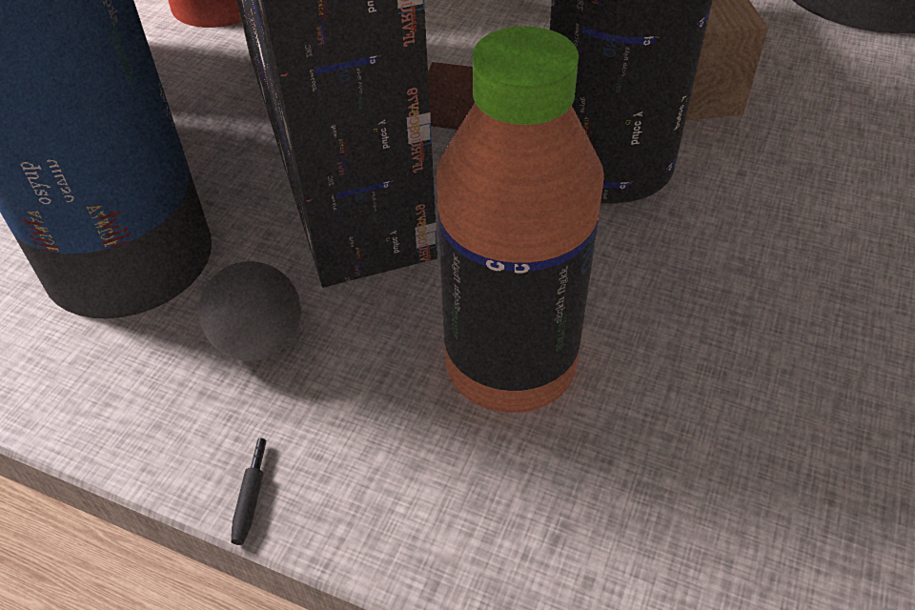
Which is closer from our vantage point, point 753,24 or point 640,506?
point 640,506

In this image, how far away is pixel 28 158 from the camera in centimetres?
30.1

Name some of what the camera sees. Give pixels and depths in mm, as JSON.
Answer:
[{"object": "bottle", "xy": [518, 224], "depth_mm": 257}, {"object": "plug", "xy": [248, 497], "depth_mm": 303}]

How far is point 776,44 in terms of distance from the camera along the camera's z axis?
1.624 ft

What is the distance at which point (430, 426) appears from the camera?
328 millimetres

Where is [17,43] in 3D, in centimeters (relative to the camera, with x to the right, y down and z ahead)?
(-13.9, -8.3, 27.0)

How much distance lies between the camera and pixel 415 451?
0.321 meters

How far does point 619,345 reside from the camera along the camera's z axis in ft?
1.156

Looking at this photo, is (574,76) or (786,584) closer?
(574,76)

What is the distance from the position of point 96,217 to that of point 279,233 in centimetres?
9.2

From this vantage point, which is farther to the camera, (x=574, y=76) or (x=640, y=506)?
(x=640, y=506)

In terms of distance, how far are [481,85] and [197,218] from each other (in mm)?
182

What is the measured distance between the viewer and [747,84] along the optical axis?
1.434ft

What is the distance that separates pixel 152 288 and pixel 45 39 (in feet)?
0.390

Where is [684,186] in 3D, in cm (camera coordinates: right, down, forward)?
(11.1, -5.8, 41.6)

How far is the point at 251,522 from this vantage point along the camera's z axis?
0.981ft

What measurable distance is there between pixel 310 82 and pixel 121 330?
14.2cm

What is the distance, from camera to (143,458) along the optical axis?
0.321 metres
